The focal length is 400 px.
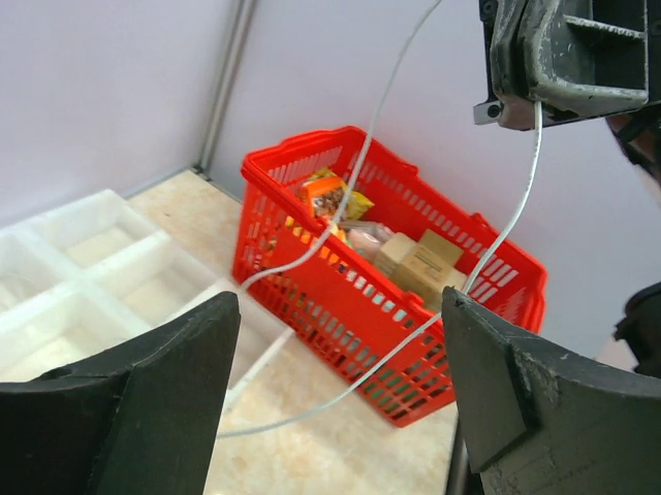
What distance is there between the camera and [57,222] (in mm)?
558

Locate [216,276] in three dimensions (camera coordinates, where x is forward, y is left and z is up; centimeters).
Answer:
(63.0, 18.6, -4.5)

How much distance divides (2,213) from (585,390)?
2.224 ft

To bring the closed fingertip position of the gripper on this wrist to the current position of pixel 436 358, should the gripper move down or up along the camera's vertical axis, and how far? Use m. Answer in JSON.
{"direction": "down", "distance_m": 0.121}

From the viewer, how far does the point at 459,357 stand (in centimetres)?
12.3

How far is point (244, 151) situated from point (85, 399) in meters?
0.878

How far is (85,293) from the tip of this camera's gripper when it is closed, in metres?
0.460

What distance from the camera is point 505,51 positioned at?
10.8 cm

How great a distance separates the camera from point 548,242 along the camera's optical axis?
73.0cm

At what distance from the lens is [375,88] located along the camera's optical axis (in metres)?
0.723

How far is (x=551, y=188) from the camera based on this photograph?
0.686 m

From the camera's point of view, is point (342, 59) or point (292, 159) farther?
point (342, 59)

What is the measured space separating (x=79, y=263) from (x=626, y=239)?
2.885ft

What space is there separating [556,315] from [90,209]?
848mm

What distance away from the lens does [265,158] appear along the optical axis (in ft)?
1.876

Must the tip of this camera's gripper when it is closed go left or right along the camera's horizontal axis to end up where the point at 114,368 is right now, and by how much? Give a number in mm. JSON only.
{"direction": "left", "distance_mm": 44}

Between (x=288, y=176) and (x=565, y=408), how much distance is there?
2.072 feet

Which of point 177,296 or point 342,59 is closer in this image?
point 177,296

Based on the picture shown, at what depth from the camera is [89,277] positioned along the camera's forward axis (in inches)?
19.86

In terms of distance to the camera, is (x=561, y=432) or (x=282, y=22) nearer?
(x=561, y=432)

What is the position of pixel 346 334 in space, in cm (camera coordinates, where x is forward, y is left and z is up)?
(60.4, -1.6, -12.9)

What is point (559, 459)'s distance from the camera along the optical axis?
0.224 ft

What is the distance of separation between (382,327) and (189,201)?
0.481 metres

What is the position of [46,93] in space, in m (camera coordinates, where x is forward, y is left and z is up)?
(0.490, 0.355, 0.191)

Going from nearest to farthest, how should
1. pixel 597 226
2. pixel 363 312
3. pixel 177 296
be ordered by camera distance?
pixel 363 312 < pixel 177 296 < pixel 597 226

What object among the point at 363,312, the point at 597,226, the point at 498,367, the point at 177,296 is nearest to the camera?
the point at 498,367

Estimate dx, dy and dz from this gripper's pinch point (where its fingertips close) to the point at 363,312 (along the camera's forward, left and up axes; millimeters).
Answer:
(402, -36, -69)
